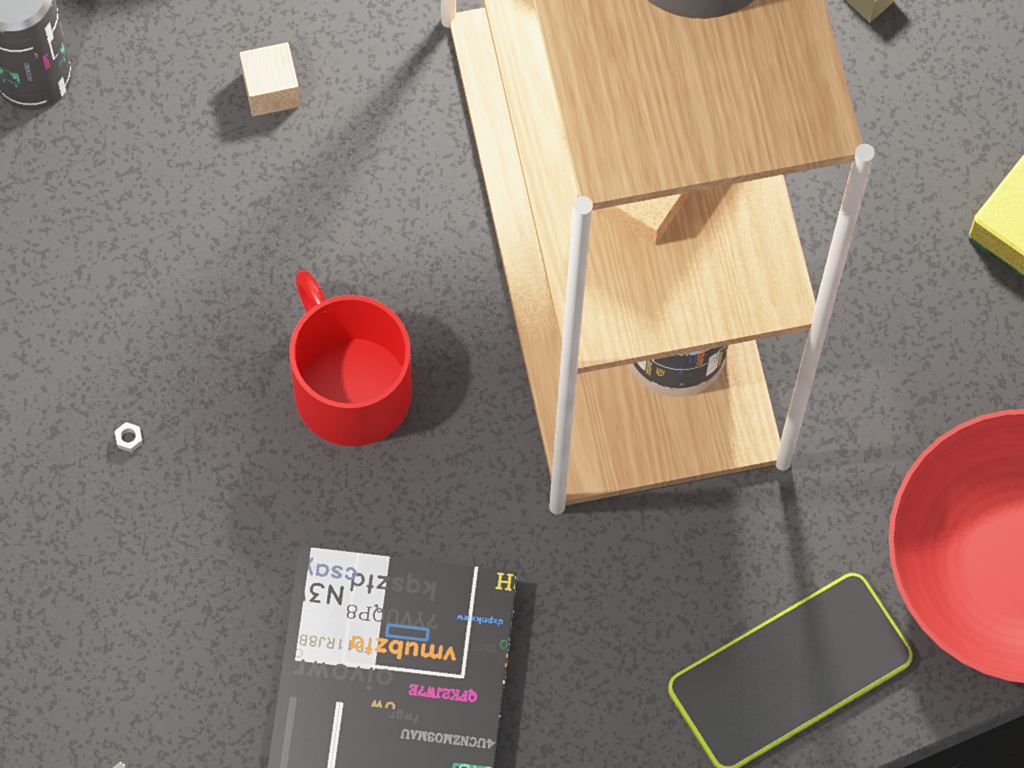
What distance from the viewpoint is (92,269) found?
247.7 centimetres

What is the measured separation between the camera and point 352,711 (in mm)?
2351

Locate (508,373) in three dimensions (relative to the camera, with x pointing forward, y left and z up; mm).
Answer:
(2456, 2, 7)

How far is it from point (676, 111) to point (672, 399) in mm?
508

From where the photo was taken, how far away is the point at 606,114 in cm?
195.7

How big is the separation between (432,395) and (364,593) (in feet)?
0.50

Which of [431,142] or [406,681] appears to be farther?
[431,142]

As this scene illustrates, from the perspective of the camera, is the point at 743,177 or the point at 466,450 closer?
the point at 743,177

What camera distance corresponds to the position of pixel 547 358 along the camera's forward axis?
2450 mm

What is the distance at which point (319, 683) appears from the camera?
2.36 m

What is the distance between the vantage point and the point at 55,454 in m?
2.43

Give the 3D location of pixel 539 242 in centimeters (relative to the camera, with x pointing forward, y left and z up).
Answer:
(220.7, -1.7, 8.5)

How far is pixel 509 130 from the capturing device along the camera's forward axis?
2.51m

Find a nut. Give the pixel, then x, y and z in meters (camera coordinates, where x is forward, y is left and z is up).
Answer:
(128, 429), at (2.433, 0.255, -0.030)

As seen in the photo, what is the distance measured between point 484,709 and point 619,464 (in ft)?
0.64

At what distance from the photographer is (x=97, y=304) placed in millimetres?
2469

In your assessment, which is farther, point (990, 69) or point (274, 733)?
point (990, 69)

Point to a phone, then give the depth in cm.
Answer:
[790,672], 238.0 cm

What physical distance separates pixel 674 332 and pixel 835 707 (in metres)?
0.33
